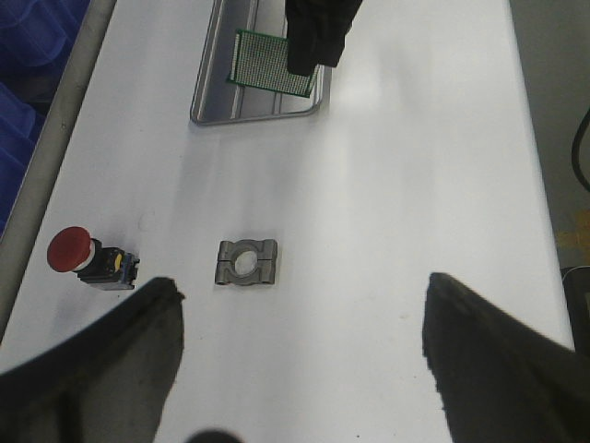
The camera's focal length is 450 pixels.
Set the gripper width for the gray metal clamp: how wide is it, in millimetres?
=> Side to side, the width of the gray metal clamp is about 52 mm.
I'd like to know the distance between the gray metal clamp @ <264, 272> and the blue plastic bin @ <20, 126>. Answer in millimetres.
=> Taking depth into account, the gray metal clamp @ <264, 272> and the blue plastic bin @ <20, 126> are 302 mm apart.
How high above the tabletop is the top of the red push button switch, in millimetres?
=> The top of the red push button switch is 76 mm above the tabletop.
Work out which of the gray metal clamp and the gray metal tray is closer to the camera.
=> Weighing the gray metal clamp against the gray metal tray for camera distance, the nearer is the gray metal clamp.
